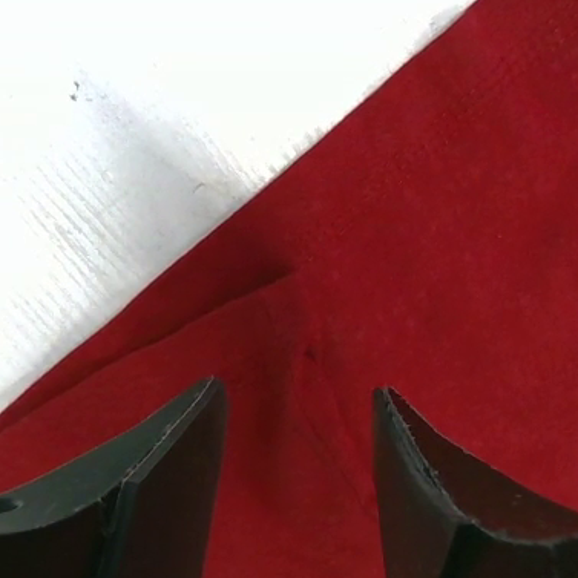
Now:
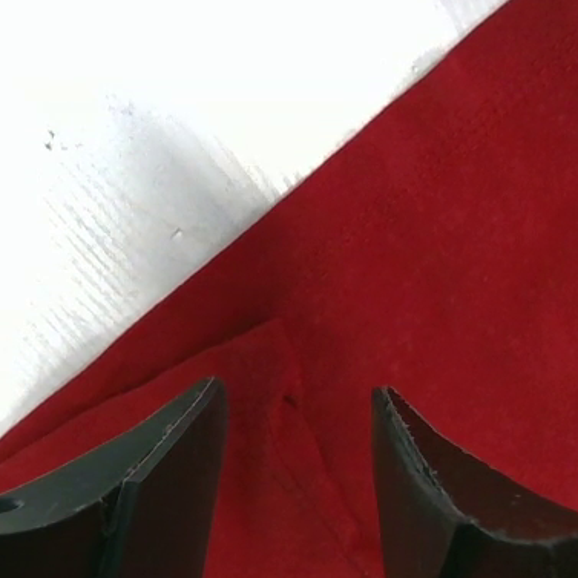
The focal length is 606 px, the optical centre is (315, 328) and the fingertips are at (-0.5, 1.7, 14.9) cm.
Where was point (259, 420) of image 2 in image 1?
[280, 372]
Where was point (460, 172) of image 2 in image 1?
[476, 129]
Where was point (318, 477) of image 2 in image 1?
[337, 431]
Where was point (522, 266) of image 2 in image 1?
[534, 223]
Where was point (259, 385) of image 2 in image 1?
[280, 336]
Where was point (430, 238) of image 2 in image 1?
[446, 195]
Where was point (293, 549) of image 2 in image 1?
[311, 502]
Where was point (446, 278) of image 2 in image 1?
[462, 235]
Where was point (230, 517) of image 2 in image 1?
[246, 471]
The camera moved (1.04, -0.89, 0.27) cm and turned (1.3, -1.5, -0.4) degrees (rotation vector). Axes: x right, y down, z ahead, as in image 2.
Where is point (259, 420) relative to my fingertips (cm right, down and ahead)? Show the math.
Same point in image 1: (280, 372)
Lens distortion: small
Without the rotation = (280, 372) rotated by (-1.3, 1.5, 0.4) degrees = (295, 386)
Shift in x = 295 − 259 = 36 px
Pixels from centre = 295 − 315 = -20 px
Depth = (focal length × move right − pixels from centre × move ahead) / shift = (606 × 1.04 − (-20) × 0.27) / 36 = (630.24 − (-5.4)) / 36 = 635.64 / 36 = 17.7 cm
Right of the camera = (x − centre x) × depth / focal length = (259 − 315) × 17.7 / 606 = -1.6 cm
Down from the camera = (y − centre y) × depth / focal length = (420 − 328) × 17.7 / 606 = 2.7 cm
From the fingertips = (right, down, depth) − fingertips = (-1.6, 2.7, 17.7) − (-0.5, 1.7, 14.9) = (-1.1, 1.0, 2.8) cm
Is that point where the fingertips would close? no
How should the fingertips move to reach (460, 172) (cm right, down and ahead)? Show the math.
Same point in image 1: (476, 129)
Lens distortion: small
Without the rotation = (476, 129) rotated by (-1.3, 1.5, 0.4) degrees = (493, 144)
Shift in x = 493 − 460 = 33 px
Pixels from centre = 493 − 315 = 178 px
Depth = (focal length × move right − pixels from centre × move ahead) / shift = (606 × 1.04 − 178 × 0.27) / 33 = (630.24 − 48.06) / 33 = 582.18 / 33 = 17.6 cm
Right of the camera = (x − centre x) × depth / focal length = (460 − 315) × 17.6 / 606 = 4.2 cm
Down from the camera = (y − centre y) × depth / focal length = (172 − 328) × 17.6 / 606 = -4.5 cm
From the fingertips = (right, down, depth) − fingertips = (4.2, -4.5, 17.6) − (-0.5, 1.7, 14.9) = (4.7, -6.2, 2.7) cm
Is that point where the fingertips would close? no
